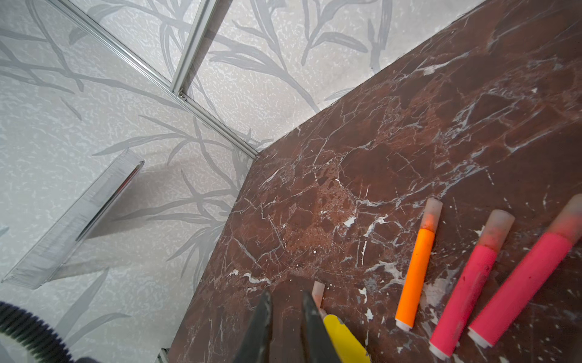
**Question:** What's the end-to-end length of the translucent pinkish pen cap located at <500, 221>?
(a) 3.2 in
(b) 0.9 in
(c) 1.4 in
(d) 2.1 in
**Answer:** c

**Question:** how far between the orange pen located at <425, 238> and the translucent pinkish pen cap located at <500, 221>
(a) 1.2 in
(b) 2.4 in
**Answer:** b

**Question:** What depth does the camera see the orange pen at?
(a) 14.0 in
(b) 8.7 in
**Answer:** b

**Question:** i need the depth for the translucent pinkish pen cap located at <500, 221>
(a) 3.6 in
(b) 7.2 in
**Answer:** b

